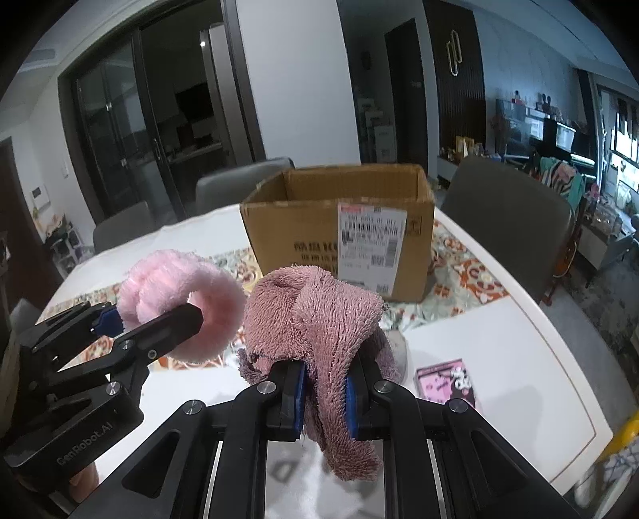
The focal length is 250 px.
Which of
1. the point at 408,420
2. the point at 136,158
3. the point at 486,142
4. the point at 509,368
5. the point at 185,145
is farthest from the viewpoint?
the point at 185,145

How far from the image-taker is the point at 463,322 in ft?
0.915

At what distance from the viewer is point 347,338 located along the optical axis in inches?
3.40

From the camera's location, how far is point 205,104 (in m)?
2.557

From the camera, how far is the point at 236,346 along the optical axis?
0.306m

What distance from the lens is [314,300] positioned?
0.096 meters

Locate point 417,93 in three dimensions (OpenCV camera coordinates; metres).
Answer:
(1.108, -2.145, 2.163)

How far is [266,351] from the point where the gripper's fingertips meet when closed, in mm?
45

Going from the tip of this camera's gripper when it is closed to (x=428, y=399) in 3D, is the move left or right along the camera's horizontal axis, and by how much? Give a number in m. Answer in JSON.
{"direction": "right", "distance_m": 0.096}

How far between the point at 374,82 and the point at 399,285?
13.079 feet

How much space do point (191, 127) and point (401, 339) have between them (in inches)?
154.45

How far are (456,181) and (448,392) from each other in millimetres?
541

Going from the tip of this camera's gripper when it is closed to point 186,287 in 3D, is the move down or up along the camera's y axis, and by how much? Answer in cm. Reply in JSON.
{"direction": "up", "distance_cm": 3.0}

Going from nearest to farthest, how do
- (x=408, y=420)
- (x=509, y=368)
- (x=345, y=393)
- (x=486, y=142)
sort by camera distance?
1. (x=408, y=420)
2. (x=345, y=393)
3. (x=509, y=368)
4. (x=486, y=142)

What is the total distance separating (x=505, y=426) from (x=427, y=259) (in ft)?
0.696

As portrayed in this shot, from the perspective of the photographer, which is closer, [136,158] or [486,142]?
[136,158]

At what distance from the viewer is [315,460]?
0.608 ft

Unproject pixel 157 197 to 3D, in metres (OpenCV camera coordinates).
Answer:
(-1.304, -0.614, 1.546)

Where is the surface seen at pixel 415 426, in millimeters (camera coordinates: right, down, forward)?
(26, 42, 56)

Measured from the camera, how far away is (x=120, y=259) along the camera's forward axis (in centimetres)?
61.4

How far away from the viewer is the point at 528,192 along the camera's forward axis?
33.5 centimetres

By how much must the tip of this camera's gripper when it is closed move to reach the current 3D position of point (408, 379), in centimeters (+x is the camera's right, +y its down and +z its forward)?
(9.1, 7.6, 10.9)

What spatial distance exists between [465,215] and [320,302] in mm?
555

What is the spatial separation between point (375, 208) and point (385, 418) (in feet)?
0.696

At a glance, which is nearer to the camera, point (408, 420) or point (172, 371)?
point (408, 420)

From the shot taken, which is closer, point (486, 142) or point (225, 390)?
point (225, 390)

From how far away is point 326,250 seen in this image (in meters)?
0.295
